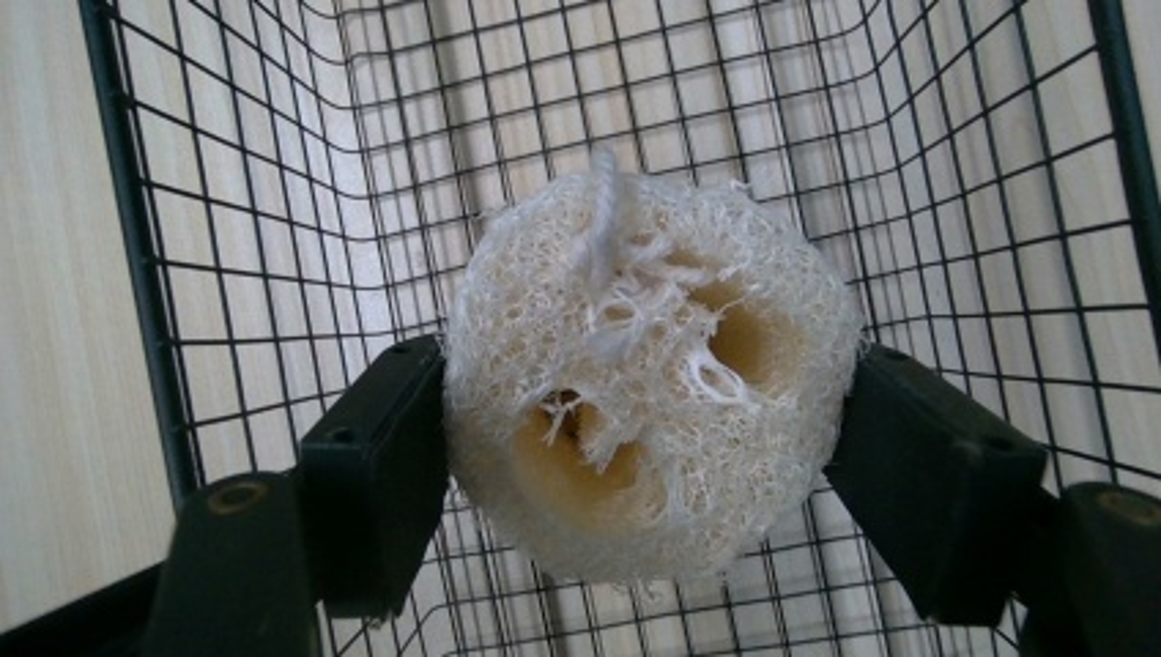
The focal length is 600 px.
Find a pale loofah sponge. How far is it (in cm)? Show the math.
Position in the image: (655, 324)
Edge pixels: (587, 579), (695, 189)
Size in pixels = √((695 - 587)² + (579 - 189)²) = 405 px
Actual size ≈ 5.0 cm
Depth = focal length · actual size / size in pixels = 600 · 5.0 / 405 = 7.4 cm
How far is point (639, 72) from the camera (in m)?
0.16
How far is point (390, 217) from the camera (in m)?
0.17
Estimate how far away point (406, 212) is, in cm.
17.0
